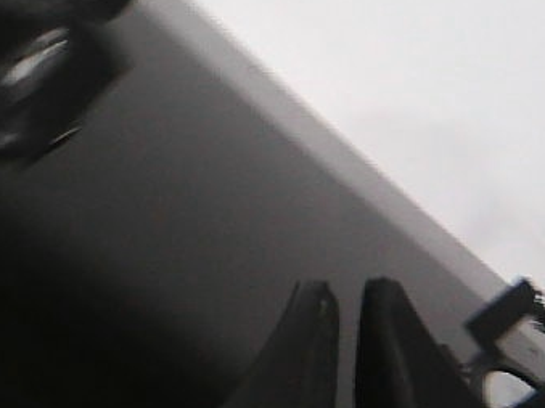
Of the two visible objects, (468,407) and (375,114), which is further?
(375,114)

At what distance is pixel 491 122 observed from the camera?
634 millimetres

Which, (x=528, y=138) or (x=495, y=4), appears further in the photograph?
(x=528, y=138)

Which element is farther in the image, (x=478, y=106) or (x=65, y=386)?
(x=478, y=106)

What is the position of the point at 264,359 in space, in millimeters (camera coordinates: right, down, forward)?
(-1, 17, 92)

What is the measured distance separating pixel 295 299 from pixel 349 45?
1.694 ft

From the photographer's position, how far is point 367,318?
0.340 ft

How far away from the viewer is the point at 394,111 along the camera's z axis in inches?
24.85

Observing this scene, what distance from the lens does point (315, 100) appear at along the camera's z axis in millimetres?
628

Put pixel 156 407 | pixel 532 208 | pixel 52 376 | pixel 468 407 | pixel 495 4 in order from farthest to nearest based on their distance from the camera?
pixel 532 208 → pixel 495 4 → pixel 156 407 → pixel 52 376 → pixel 468 407

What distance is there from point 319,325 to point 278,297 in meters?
0.279

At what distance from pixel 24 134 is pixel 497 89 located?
1.416ft

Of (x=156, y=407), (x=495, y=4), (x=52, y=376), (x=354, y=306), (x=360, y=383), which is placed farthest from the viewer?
(x=495, y=4)

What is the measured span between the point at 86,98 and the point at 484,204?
0.468m

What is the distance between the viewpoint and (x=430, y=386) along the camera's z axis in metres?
0.082

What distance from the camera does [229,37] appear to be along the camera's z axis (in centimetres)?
59.3

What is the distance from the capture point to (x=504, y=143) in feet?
2.112

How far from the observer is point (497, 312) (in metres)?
0.471

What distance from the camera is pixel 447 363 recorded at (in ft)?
0.288

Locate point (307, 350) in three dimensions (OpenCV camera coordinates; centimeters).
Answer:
(0.4, 1.6, 9.2)

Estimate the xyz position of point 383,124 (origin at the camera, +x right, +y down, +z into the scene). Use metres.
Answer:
(0.090, -0.064, 0.637)

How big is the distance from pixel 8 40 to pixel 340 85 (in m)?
0.359

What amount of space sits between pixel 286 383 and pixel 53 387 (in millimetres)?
176
